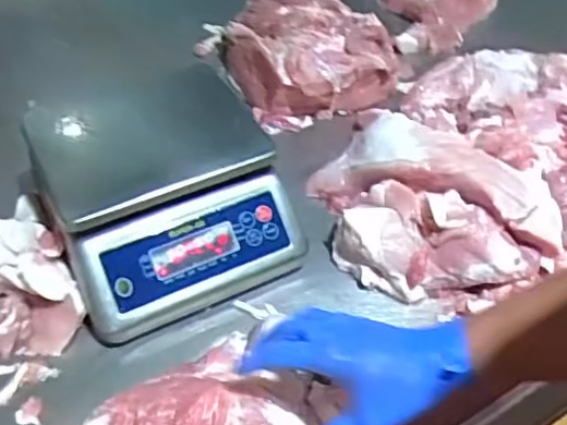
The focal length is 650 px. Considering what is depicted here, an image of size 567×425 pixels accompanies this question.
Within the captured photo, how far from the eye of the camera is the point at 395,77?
0.929m

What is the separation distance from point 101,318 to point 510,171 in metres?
0.439

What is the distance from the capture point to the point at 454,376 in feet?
1.470

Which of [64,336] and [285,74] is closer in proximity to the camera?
[64,336]

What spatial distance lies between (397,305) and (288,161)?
0.235m

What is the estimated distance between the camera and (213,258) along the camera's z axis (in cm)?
64.0

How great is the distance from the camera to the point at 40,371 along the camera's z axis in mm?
595

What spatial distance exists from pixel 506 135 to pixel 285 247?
0.280m

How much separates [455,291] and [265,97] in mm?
375

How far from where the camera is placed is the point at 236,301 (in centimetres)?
64.9

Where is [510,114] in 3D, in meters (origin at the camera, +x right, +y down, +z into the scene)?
(0.268, -0.115, 0.763)

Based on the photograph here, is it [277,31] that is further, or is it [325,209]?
[277,31]

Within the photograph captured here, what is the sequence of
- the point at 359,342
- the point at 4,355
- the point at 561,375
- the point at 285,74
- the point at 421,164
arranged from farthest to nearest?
the point at 285,74 → the point at 421,164 → the point at 4,355 → the point at 359,342 → the point at 561,375

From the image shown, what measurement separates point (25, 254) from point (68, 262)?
0.139ft

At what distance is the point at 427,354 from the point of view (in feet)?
1.511

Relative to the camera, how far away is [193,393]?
53.1cm

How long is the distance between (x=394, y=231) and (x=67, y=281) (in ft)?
1.075

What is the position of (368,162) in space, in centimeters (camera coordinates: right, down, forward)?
(9.5, -5.6, 72.8)

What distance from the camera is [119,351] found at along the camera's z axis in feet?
2.024

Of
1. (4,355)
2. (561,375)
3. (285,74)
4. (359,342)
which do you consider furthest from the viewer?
(285,74)

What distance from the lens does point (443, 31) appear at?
100.5 cm

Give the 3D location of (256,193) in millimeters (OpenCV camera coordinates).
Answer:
(-28, -20, 673)

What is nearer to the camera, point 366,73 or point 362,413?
point 362,413
